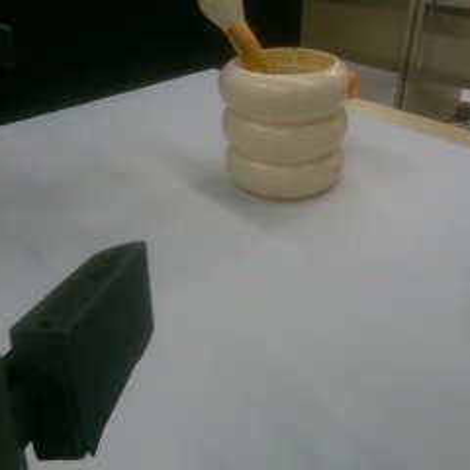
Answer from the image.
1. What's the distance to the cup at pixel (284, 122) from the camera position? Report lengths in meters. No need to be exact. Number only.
0.31
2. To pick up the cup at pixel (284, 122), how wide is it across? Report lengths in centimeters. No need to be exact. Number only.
10
